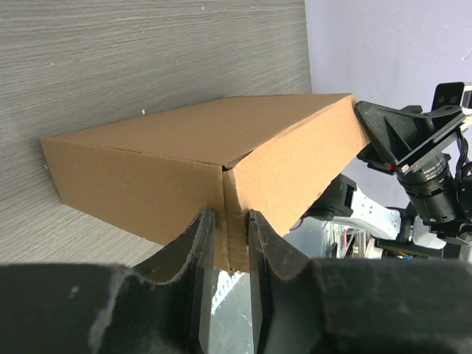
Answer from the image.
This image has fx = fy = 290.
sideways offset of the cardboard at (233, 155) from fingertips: 0.2 cm right
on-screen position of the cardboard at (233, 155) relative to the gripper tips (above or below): above
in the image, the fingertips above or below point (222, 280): above
